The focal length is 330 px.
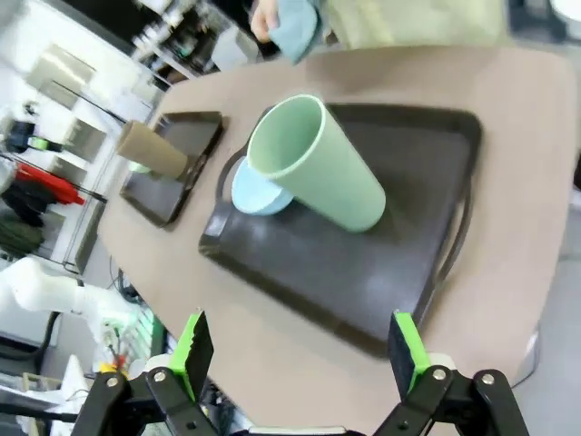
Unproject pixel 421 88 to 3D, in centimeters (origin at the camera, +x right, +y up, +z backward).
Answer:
(17.4, 18.7, -40.2)

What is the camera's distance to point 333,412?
0.33 metres

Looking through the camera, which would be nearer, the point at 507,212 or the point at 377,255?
the point at 507,212

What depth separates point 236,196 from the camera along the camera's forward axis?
0.47 m

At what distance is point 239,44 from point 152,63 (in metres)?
1.23

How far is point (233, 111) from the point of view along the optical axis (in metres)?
0.67

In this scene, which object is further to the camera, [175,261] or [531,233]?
[175,261]

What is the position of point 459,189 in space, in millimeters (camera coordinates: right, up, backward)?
(180, 39, -327)

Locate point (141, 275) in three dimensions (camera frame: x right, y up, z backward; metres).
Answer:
(-0.345, -0.113, -0.685)

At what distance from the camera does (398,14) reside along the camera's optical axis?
421 millimetres

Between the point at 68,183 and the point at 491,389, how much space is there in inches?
163.36

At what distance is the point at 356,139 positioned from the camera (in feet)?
1.45

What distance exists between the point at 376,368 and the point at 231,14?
8.474ft

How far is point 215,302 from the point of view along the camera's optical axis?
50.3 cm

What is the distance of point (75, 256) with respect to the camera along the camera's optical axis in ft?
11.79

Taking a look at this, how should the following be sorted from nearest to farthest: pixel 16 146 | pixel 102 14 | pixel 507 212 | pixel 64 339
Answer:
pixel 507 212 → pixel 16 146 → pixel 102 14 → pixel 64 339

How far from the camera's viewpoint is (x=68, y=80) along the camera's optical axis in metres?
2.89

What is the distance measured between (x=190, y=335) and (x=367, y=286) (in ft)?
0.89

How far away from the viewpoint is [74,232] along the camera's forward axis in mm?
3533

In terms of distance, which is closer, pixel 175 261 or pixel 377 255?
pixel 377 255

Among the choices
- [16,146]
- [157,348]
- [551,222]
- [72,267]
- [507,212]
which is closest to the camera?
[551,222]

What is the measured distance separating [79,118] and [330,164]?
158.34 inches

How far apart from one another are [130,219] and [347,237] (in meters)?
0.68
